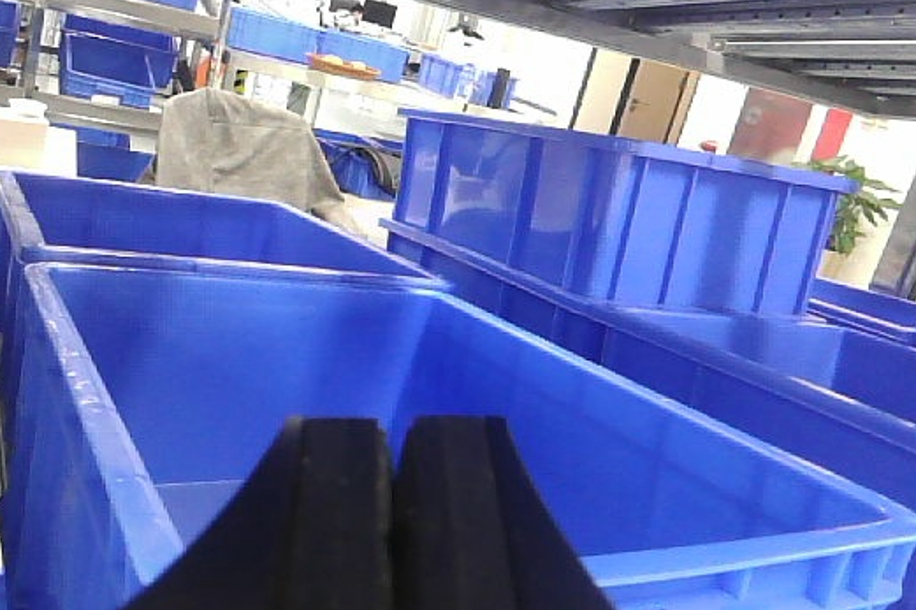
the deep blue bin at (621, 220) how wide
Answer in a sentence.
The deep blue bin at (621, 220) measures 0.148 m across.
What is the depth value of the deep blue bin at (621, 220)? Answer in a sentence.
Along the camera's viewing axis, the deep blue bin at (621, 220) is 0.793 m out.
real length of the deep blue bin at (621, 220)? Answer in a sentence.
The physical length of the deep blue bin at (621, 220) comes to roughly 0.482 m.
